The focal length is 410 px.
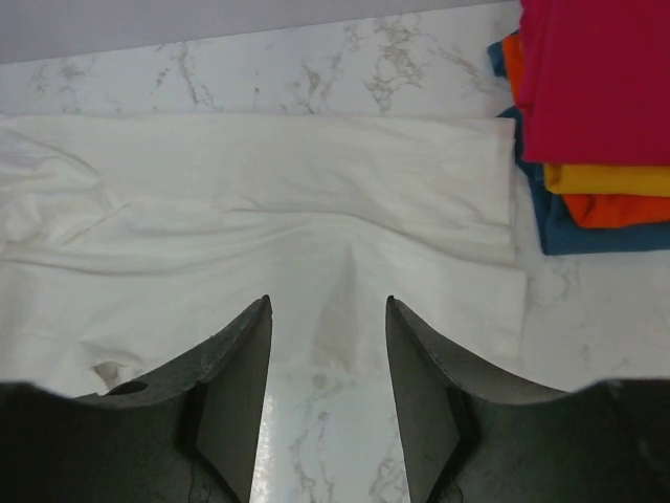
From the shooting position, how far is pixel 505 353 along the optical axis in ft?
1.176

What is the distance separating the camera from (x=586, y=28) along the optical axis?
0.321 m

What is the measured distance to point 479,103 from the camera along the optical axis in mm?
436

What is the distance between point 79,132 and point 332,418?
1.507ft

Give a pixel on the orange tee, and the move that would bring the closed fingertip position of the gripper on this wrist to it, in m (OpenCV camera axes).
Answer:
(618,213), offset (0.237, -0.053, 0.185)

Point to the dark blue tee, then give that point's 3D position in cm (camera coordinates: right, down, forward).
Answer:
[586,236], at (22.0, -1.4, 35.2)

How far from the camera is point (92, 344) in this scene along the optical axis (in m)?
0.420

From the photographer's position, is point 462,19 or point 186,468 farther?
point 462,19

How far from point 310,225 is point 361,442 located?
0.689 ft

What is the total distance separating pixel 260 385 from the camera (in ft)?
0.407

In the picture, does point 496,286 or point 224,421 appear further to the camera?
point 496,286

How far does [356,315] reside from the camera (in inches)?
15.25

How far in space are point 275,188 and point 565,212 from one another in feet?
0.924

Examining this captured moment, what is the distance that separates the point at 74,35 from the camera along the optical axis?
20.46 inches

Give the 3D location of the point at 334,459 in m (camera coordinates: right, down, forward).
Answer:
(0.001, 0.180, 0.354)

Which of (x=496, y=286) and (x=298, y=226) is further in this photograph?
(x=298, y=226)

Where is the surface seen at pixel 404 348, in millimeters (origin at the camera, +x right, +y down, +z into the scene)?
(19, 26, 111)

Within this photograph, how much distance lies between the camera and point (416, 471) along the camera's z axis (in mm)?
100

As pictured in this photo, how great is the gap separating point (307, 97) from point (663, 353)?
16.74 inches
